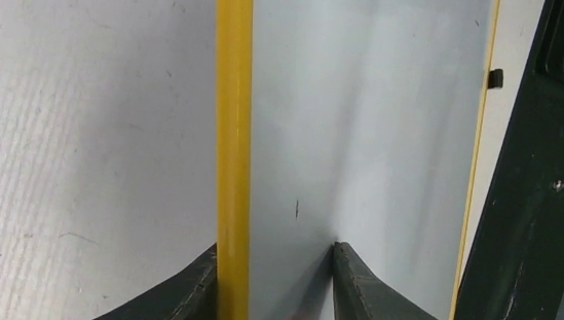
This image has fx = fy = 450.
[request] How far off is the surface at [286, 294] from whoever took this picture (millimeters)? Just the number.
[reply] 126
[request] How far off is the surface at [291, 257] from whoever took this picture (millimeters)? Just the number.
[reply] 126
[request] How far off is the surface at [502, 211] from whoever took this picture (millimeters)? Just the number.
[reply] 369
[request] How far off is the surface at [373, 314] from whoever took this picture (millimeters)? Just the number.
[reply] 81
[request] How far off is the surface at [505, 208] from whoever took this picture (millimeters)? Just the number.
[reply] 370
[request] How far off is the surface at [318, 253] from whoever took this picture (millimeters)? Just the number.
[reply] 139
